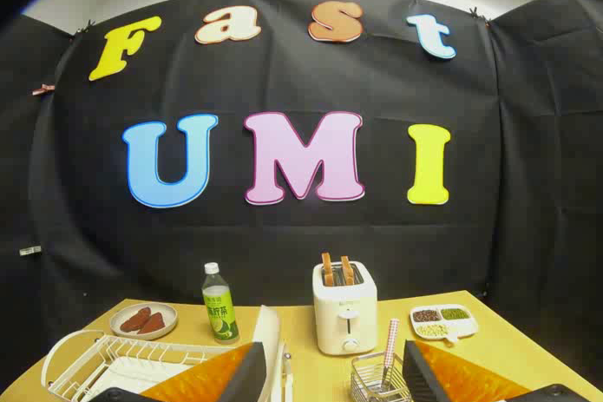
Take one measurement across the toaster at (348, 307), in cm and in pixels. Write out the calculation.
Physical span ≈ 11.5 cm
Edges: (314, 310), (377, 306)
Span in pixels = √((377 − 314)² + (310 − 306)²) = 63 px
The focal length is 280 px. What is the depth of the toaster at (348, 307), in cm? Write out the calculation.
Distance from the camera = focal length × physical span / span in pixels = 280 × 11.5 / 63 = 51.1 cm
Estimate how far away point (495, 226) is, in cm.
98.7
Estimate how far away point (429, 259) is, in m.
0.937
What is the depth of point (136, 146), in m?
0.673
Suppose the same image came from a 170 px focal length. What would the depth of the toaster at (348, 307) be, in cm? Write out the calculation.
Distance from the camera = focal length × physical span / span in pixels = 170 × 11.5 / 63 = 31.0 cm
